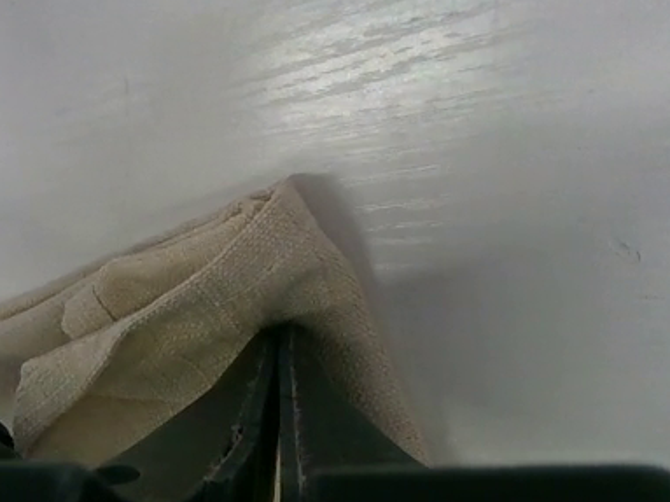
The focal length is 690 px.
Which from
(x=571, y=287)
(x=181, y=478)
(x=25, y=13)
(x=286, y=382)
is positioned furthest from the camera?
(x=25, y=13)

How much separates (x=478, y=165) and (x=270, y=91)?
0.143ft

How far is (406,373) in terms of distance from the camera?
0.480ft

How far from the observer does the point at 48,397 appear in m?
0.169

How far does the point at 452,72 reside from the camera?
0.413ft

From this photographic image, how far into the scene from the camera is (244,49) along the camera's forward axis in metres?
0.138

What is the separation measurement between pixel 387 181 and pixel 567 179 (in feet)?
0.109

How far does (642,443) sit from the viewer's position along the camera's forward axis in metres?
0.134

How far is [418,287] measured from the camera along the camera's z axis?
0.459ft

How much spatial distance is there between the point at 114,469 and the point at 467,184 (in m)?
0.083

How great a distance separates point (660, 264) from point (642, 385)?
0.078 feet

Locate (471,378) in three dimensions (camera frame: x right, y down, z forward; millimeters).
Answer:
(28, 26, 142)

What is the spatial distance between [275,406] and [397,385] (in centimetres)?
4.7

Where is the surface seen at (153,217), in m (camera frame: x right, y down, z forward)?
(-0.042, -0.008, 0.156)

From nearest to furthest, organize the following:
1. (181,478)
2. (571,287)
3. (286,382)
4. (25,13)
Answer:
1. (181,478)
2. (286,382)
3. (571,287)
4. (25,13)

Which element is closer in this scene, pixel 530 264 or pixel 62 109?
pixel 530 264

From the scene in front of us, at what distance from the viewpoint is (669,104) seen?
116mm

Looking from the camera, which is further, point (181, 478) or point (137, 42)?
point (137, 42)

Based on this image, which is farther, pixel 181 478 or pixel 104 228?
pixel 104 228

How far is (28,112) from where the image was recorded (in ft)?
0.522

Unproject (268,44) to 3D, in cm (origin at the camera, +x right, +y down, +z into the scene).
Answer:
(-1.3, -4.0, 13.6)

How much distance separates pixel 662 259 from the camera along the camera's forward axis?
123 mm

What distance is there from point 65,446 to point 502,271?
120 millimetres
